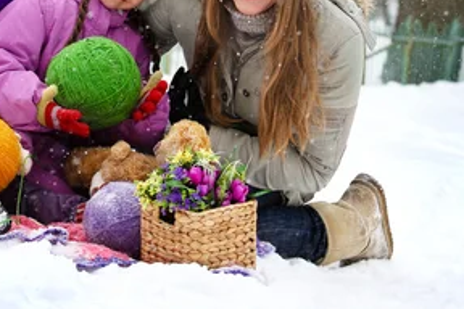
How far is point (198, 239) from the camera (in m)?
3.432
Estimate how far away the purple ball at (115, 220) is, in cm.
361.9
